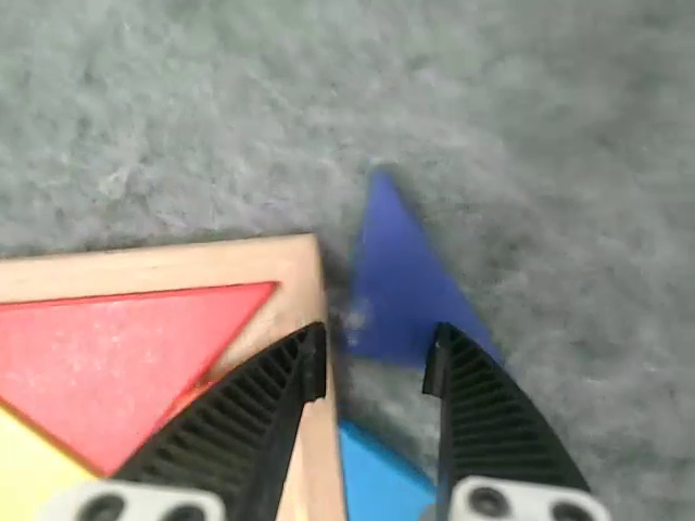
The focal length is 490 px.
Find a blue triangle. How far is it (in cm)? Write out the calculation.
Location: (404, 290)
Edges: (347, 323), (441, 263)
Size in pixels = √((441 - 347)² + (323 - 263)²) = 112 px
True size ≈ 3.1 cm
Distance from the camera = focal length · true size / size in pixels = 490 · 3.1 / 112 = 13.6 cm
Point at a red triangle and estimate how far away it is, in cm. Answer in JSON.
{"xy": [95, 368], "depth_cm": 13.3}
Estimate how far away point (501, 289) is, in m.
0.14
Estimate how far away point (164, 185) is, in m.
0.13
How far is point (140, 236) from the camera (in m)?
0.13
